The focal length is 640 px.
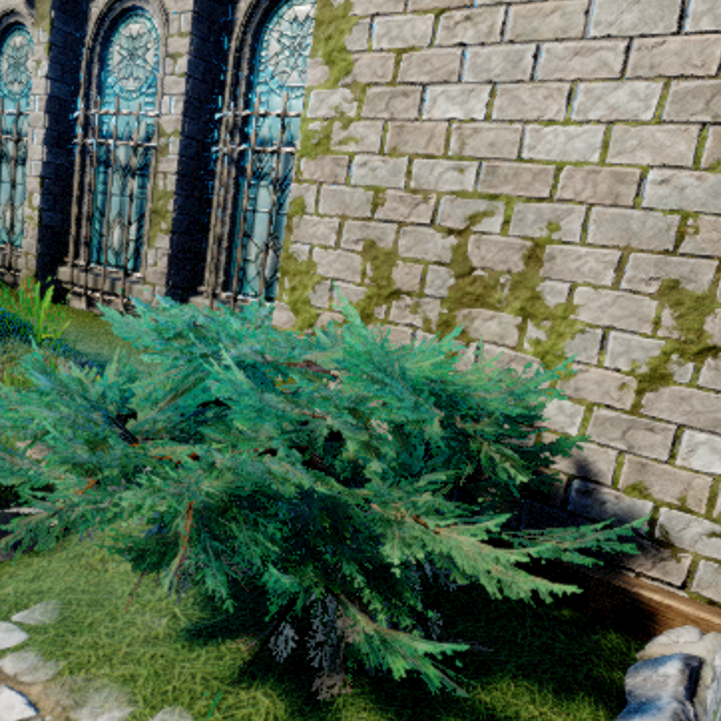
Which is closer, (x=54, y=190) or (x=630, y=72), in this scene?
(x=630, y=72)

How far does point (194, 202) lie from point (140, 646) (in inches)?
272

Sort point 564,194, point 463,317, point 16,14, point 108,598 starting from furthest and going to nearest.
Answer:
point 16,14
point 463,317
point 564,194
point 108,598

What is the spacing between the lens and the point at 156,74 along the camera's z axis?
29.1 feet

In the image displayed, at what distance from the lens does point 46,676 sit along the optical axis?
7.59 feet

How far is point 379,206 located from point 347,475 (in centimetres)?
169

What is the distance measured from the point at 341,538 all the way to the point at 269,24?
7.40 metres

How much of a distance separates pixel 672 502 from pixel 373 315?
71.9 inches

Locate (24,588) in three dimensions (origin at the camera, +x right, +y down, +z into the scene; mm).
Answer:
(-1700, 1153, 3057)

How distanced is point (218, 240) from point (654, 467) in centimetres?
621

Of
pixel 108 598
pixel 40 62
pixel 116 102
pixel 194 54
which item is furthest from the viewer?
pixel 40 62

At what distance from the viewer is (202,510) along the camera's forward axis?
6.84 ft

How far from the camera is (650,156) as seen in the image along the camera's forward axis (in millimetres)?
3079

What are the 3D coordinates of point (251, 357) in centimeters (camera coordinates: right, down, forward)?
(-51, -1, 290)

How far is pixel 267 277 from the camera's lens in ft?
26.6

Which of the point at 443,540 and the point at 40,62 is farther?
the point at 40,62

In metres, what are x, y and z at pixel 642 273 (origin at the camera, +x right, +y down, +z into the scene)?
(1.30, -0.40, 3.12)

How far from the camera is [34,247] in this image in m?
9.76

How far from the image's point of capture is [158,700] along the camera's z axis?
7.25 feet

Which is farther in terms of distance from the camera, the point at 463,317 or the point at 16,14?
the point at 16,14

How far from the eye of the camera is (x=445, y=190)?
358cm

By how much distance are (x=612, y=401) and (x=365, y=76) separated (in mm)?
2283

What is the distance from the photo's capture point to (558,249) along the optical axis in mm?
3304
